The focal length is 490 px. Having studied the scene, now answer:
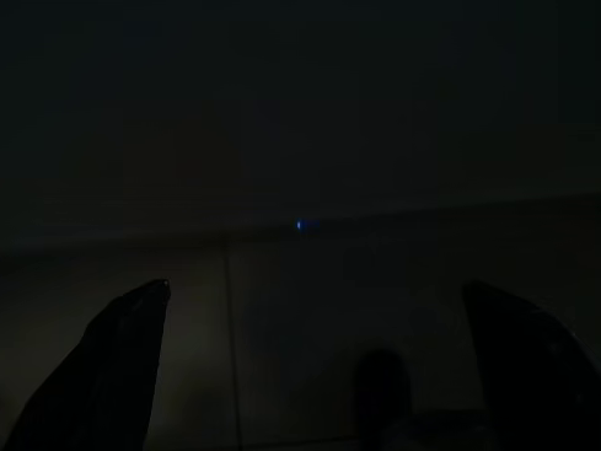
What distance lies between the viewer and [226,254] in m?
0.655

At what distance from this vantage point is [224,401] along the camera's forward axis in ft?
2.009

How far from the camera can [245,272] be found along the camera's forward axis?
647 millimetres

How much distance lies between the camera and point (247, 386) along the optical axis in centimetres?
61.9

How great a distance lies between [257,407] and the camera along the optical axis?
0.612 m

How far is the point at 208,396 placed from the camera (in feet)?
2.009

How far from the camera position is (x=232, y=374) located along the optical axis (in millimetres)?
622

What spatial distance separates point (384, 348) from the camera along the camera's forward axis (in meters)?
0.631

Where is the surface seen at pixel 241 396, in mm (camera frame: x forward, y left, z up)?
(615, 74, -216)

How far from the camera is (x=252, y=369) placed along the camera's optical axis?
2.044 feet

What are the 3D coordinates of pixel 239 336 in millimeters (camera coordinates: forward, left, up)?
(634, 80, -143)

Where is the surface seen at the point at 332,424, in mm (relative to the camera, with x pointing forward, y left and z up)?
(609, -40, -248)
